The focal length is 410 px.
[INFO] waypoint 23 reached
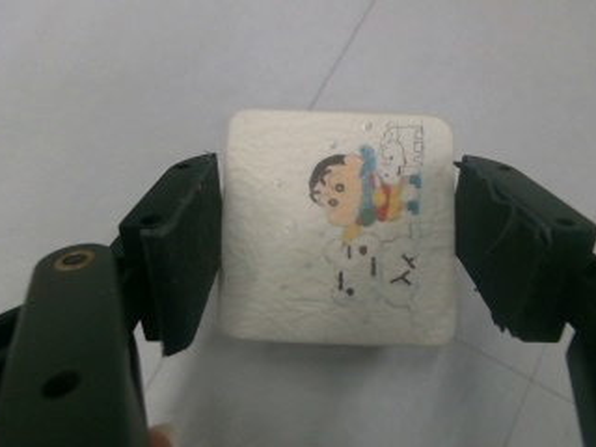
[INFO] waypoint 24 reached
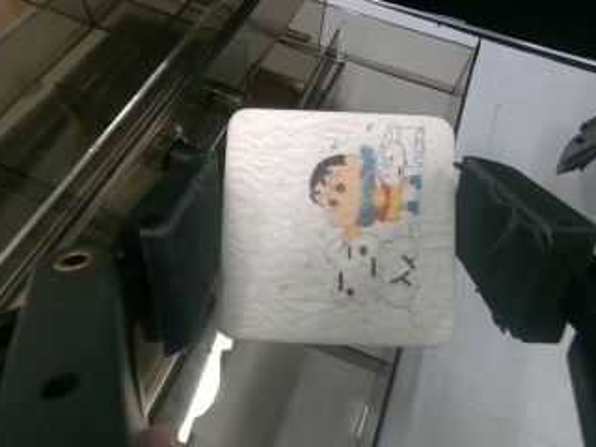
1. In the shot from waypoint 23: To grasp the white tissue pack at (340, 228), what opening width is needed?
about 2.1 inches
